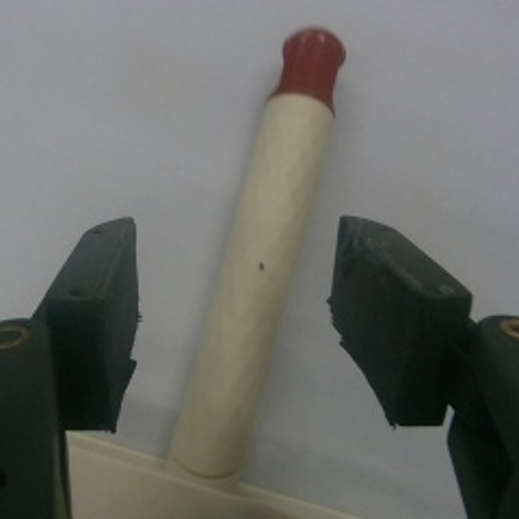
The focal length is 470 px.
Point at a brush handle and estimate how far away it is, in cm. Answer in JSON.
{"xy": [271, 213], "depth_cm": 13.7}
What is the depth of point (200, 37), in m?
0.180
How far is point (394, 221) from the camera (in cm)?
15.8
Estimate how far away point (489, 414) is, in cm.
6.3
